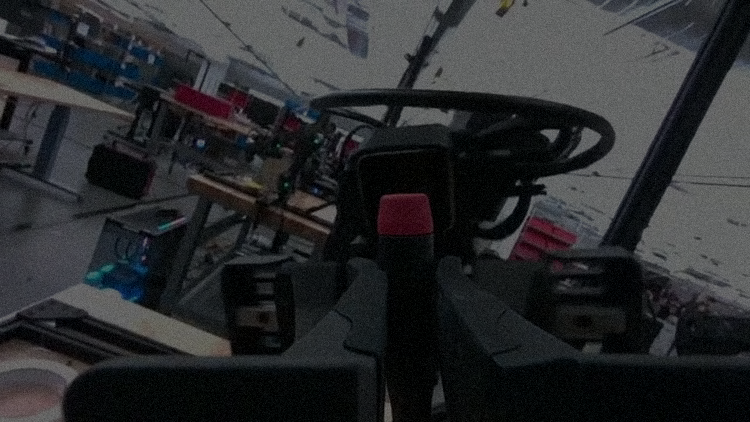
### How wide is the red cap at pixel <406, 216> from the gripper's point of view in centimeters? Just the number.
1.3

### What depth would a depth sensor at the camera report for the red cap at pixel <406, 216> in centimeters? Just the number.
9.5

